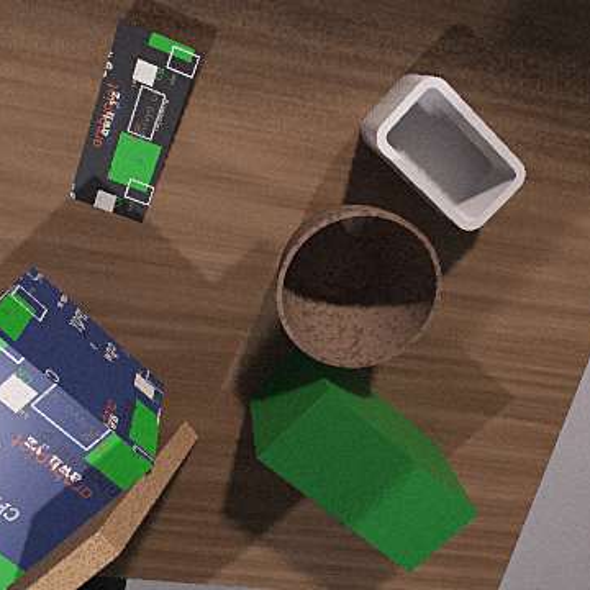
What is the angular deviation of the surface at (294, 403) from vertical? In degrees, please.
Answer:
0
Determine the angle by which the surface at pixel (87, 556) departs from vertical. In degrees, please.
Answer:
71
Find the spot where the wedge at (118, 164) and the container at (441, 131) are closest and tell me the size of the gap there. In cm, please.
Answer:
10
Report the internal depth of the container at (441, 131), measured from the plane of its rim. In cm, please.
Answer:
3
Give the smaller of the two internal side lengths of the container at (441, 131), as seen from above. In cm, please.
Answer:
4
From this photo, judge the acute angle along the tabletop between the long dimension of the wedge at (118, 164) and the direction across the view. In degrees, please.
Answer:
67
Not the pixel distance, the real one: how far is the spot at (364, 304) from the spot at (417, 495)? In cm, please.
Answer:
11
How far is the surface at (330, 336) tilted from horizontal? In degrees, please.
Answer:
79
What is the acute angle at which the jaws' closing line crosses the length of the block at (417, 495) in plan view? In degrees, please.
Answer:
44
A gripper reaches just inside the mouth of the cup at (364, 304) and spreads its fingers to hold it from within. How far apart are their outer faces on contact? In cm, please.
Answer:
8
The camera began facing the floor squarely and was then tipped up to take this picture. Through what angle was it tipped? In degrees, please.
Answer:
22
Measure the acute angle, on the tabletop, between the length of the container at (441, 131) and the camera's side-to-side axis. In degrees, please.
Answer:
43
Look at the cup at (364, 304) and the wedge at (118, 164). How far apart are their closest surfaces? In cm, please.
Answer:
8
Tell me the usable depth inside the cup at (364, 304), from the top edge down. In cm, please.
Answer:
6
